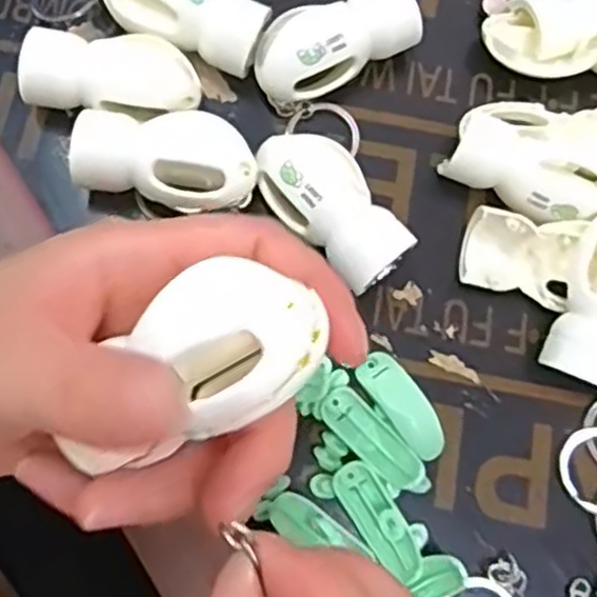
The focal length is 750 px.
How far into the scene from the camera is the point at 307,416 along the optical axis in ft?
0.923

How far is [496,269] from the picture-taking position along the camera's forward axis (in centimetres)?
29.3

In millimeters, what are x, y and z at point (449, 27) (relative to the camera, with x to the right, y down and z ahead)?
(65, -116, 316)

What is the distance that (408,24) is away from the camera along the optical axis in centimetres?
29.1

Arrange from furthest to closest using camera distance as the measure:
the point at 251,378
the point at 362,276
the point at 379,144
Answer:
the point at 379,144, the point at 362,276, the point at 251,378

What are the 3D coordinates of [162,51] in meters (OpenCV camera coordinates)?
(-0.052, -0.096, 0.282)

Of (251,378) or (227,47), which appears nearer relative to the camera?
(251,378)

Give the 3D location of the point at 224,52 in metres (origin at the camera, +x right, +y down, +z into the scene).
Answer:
(-0.029, -0.097, 0.286)

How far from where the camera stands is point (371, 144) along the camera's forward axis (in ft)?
0.999

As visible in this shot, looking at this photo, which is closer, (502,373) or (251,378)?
(251,378)

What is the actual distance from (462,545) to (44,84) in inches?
8.93

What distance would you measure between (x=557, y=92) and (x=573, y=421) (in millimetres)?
134

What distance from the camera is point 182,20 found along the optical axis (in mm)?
280

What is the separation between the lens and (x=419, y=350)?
11.47 inches

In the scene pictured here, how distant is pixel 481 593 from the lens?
275mm

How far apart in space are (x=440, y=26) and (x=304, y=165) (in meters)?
0.099

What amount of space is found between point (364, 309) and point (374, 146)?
0.220 feet

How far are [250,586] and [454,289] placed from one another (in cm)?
16.4

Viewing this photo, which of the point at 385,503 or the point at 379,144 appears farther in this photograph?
the point at 379,144

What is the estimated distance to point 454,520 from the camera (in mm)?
280

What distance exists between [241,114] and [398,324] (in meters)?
0.106

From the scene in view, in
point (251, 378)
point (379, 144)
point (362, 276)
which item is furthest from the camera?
point (379, 144)

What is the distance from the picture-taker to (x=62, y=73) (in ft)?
0.900
